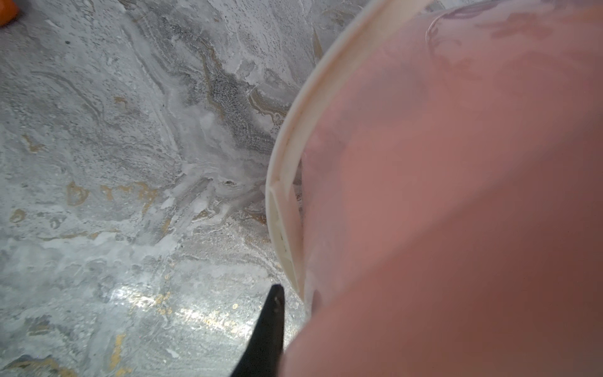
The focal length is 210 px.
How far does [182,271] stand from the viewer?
0.550ft

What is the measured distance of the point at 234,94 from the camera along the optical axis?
190mm

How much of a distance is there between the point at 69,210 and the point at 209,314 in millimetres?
124

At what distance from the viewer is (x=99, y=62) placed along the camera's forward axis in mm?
160

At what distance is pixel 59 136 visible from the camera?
150 mm

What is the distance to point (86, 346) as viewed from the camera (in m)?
0.147

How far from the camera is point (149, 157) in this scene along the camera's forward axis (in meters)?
0.167

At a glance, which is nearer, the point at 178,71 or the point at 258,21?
the point at 178,71

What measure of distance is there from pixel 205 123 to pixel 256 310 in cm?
15.7

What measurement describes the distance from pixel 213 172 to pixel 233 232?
5.2 cm

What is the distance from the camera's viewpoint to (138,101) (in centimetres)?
16.6

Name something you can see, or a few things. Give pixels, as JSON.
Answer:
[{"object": "pink wall", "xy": [457, 195]}]

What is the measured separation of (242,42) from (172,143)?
10.7 cm

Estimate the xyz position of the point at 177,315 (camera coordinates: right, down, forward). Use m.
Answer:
(-0.093, 0.100, 0.165)

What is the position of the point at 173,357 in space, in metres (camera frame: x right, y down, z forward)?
(-0.095, 0.128, 0.162)

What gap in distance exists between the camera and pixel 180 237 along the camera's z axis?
16.9cm

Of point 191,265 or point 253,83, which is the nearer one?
point 191,265
